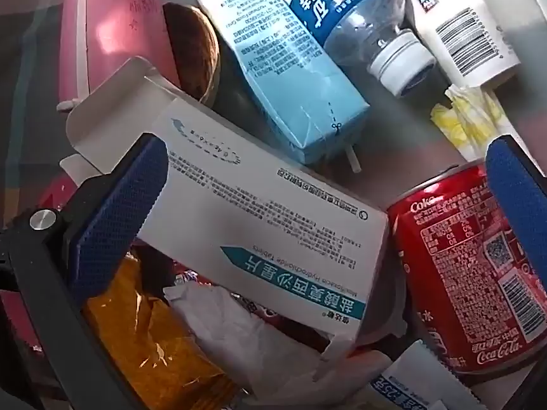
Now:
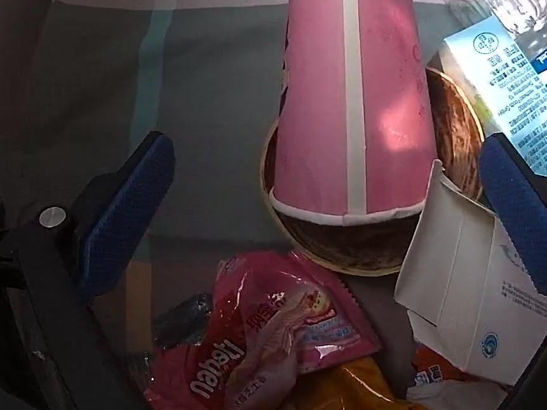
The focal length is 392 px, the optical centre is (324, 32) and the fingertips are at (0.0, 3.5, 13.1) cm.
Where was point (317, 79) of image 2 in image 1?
[67, 12]
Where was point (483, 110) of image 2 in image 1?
[215, 26]
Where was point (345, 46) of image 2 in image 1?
out of view
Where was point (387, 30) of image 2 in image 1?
out of view
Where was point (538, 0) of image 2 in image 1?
out of view
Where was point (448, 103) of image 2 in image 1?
[199, 29]
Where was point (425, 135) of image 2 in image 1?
[136, 42]
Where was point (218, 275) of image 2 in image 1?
[50, 186]
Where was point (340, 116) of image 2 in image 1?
[73, 34]
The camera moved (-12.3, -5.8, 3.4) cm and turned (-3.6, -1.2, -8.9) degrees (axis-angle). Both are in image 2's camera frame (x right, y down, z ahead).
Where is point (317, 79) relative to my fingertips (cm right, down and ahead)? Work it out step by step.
Match in image 1: (67, 12)
Lens distortion: too large to triangulate
Depth ≈ 13.8 cm
Right of the camera = (x - centre x) × depth / focal length = (317 - 324) × 13.8 / 392 = -0.2 cm
Down from the camera = (y - centre y) × depth / focal length = (79 - 32) × 13.8 / 392 = 1.7 cm
From the fingertips = (right, down, depth) - fingertips = (-0.2, 1.7, 13.8) - (0.0, 3.5, 13.1) = (-0.2, -1.8, 0.7) cm
Would the fingertips close on that exact spot? maybe
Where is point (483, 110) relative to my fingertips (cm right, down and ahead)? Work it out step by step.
Match in image 1: (215, 26)
Lens distortion: large, but it mostly cancels out here
Corrected for the turn = (215, 26) rotated by (3.6, 1.2, 8.9) degrees = (227, -15)
Disparity in x = 227 - 483 = -256 px
Pixels from centre = 227 - 324 = -97 px
Depth = (focal length × move right - pixels from centre × move ahead) / disparity = (392 × (-12.3) - (-97) × 3.4) / (-256) = (-4821.6 - (-329.8)) / (-256) = -4491.8 / (-256) = 17.5 cm
Right of the camera ≈ 7.7 cm
Down from the camera ≈ 3.7 cm
From the fingertips = (right, down, depth) - fingertips = (7.7, 3.7, 17.5) - (0.0, 3.5, 13.1) = (7.7, 0.2, 4.4) cm
Would the fingertips close on that exact spot? no
